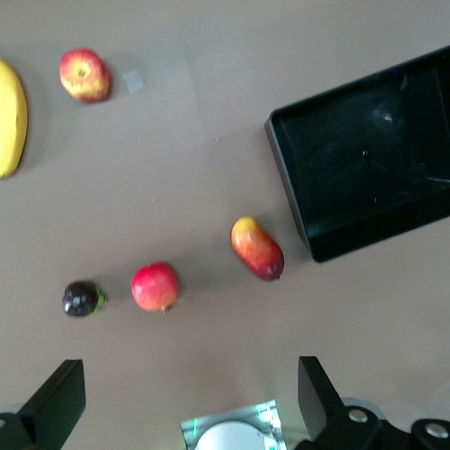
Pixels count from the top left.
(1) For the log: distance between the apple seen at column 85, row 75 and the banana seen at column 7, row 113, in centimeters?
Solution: 14.3 cm
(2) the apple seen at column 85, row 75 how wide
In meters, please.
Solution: 0.070 m
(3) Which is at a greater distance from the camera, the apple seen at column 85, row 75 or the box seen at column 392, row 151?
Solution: the box
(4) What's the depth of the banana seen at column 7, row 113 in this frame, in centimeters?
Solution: 55.0 cm
